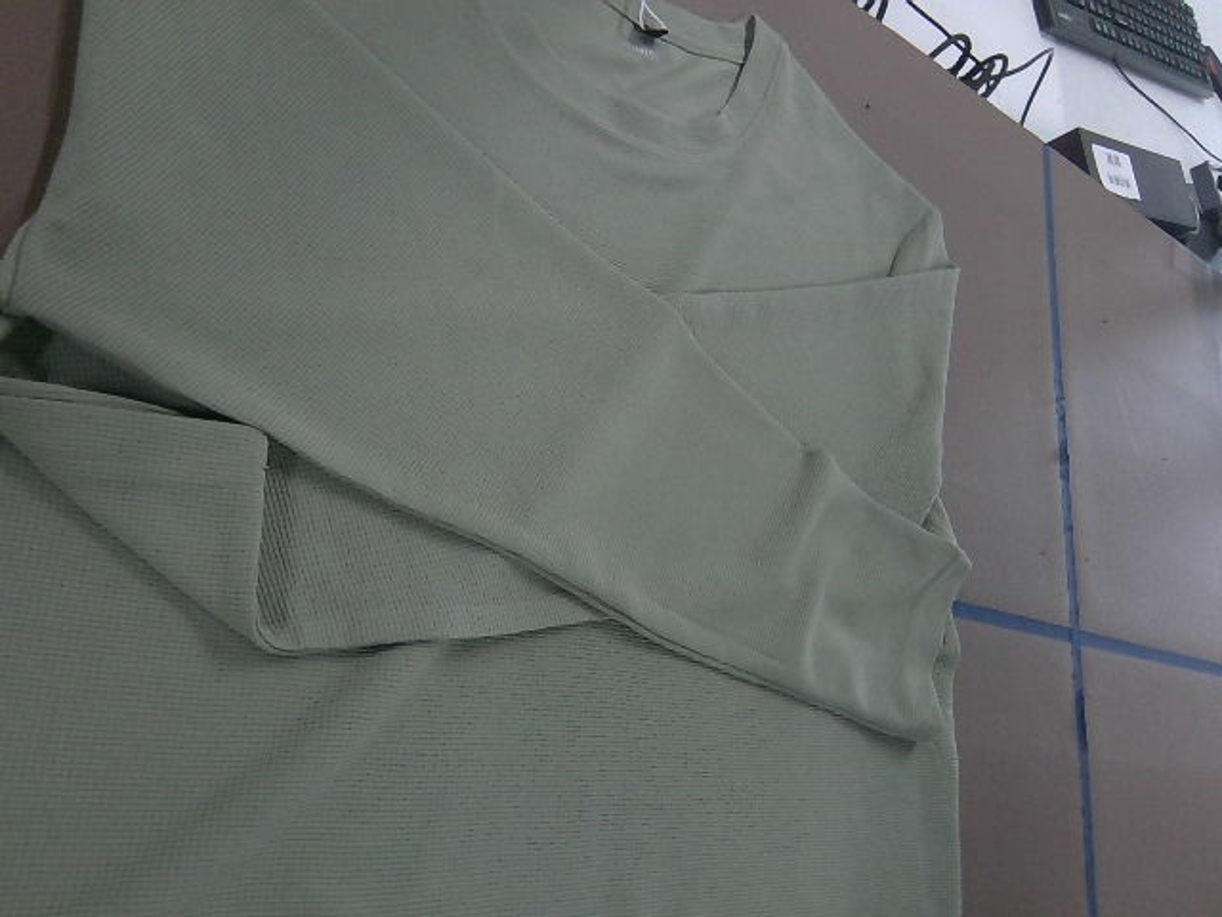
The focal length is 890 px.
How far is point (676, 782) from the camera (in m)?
0.396
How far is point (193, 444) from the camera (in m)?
0.299
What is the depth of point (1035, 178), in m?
0.704
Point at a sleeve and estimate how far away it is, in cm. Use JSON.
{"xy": [329, 272], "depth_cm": 35.1}
